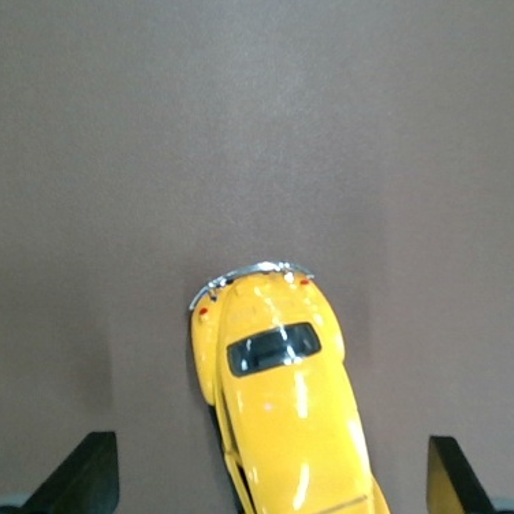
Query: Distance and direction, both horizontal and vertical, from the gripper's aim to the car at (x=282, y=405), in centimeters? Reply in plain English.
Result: You point straight at the car at (x=282, y=405) after moving 0.2 centimeters to the right and 1.7 centimeters up.
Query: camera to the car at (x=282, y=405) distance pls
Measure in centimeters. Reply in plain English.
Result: The camera is separated from the car at (x=282, y=405) by 15.5 centimeters.
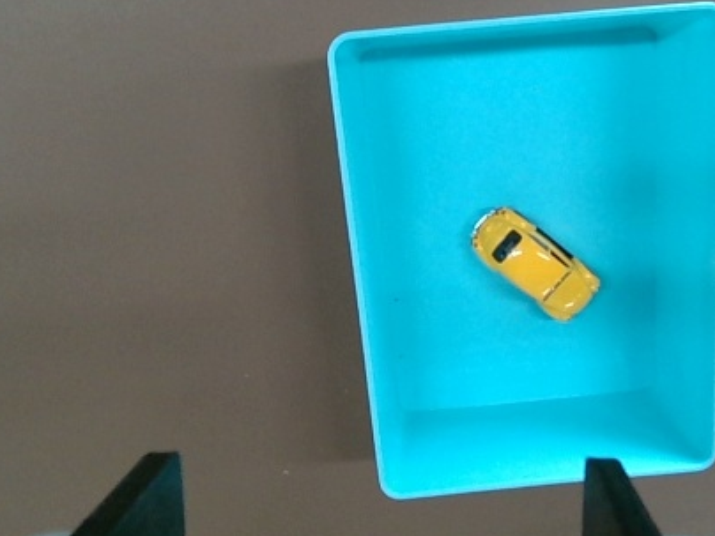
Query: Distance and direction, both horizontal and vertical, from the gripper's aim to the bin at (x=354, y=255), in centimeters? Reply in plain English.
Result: You point straight at the bin at (x=354, y=255) after moving 3.7 centimeters to the left and 0.8 centimeters up.
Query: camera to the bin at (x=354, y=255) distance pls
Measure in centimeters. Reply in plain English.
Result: The camera is separated from the bin at (x=354, y=255) by 43.4 centimeters.
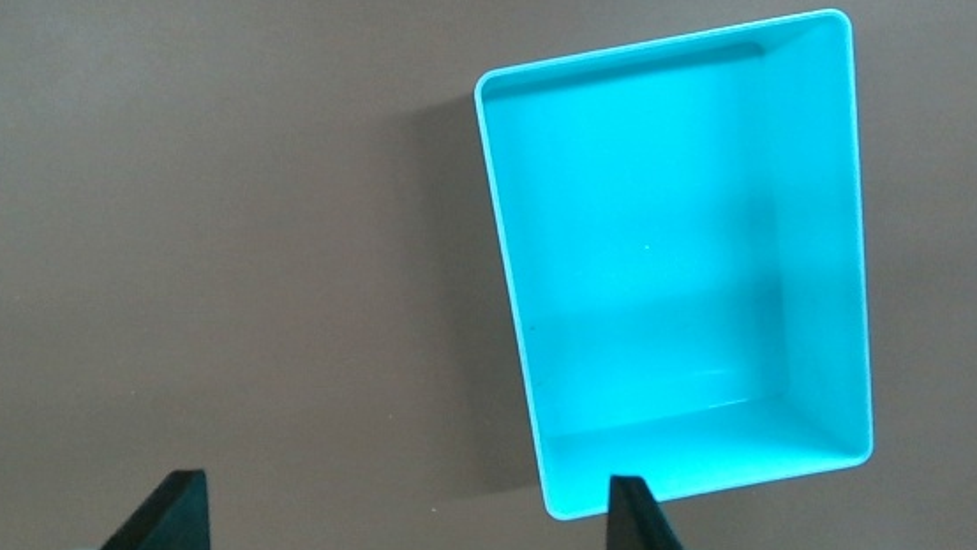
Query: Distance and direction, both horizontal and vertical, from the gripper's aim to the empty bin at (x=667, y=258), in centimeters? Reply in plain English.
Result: You point straight at the empty bin at (x=667, y=258) after moving 18.3 centimeters to the right and 0.2 centimeters up.
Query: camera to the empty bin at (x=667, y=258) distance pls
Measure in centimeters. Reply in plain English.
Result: The camera is separated from the empty bin at (x=667, y=258) by 55.4 centimeters.
